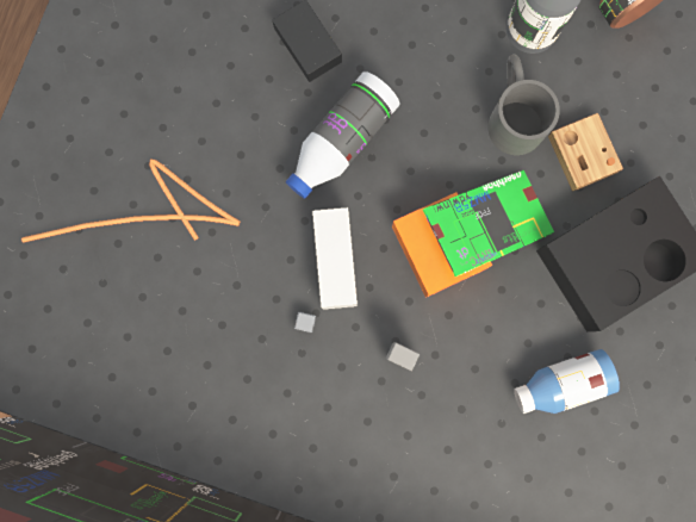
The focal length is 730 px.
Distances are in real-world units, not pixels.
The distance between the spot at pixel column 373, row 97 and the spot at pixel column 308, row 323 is 27.4 cm.
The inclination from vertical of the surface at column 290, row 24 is 90°.
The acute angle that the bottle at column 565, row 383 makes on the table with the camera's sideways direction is 18°.
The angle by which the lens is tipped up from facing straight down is 7°.
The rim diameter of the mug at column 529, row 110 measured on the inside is 6.1 cm.
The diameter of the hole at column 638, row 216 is 2.0 cm.
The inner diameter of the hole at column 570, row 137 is 1.9 cm.
